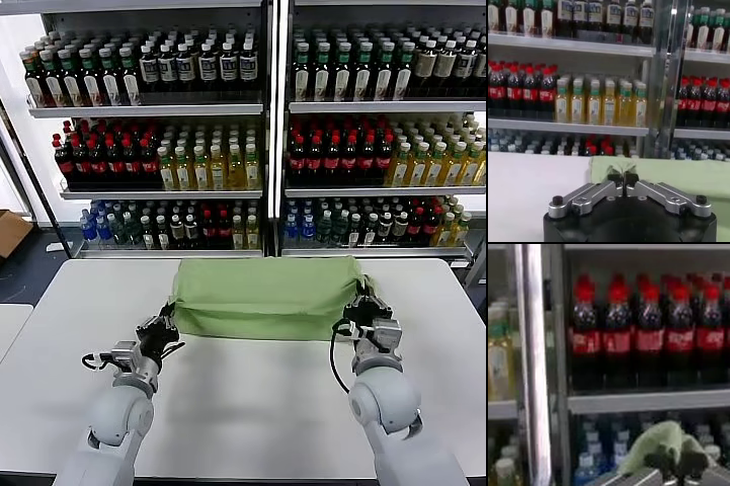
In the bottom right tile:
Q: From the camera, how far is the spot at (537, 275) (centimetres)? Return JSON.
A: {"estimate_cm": 83.7}
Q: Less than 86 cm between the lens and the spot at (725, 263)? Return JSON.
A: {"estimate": false}
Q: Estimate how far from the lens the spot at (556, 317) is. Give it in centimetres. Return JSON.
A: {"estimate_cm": 94.9}
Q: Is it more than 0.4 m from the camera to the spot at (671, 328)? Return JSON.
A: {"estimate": true}
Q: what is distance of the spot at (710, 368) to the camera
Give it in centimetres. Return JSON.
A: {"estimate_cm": 101.7}
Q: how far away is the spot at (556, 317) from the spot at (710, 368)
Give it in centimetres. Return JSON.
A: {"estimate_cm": 36.4}
